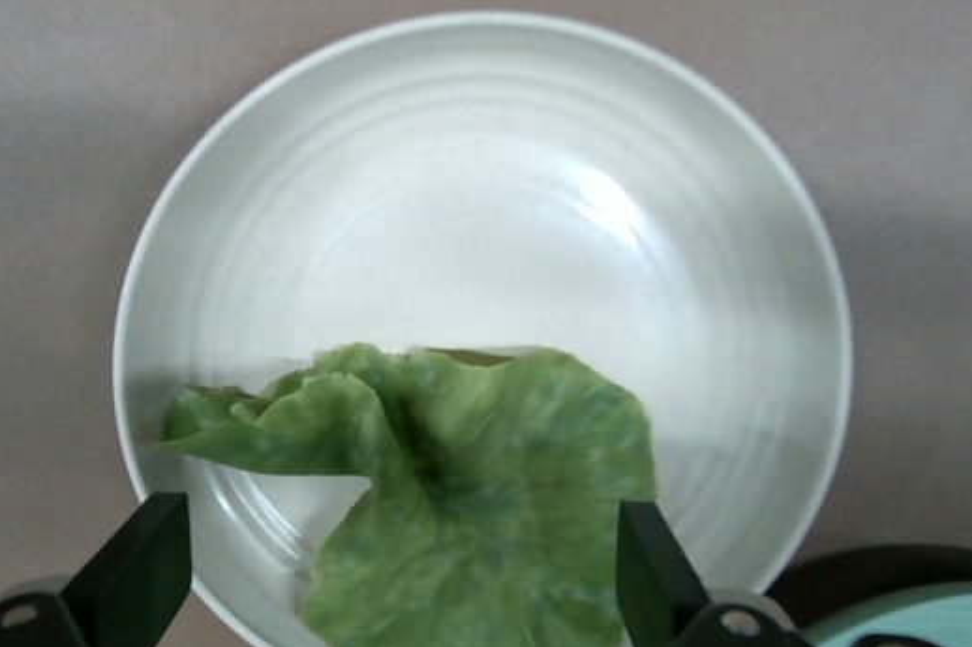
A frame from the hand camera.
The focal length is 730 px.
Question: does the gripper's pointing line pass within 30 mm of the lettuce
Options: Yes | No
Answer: No

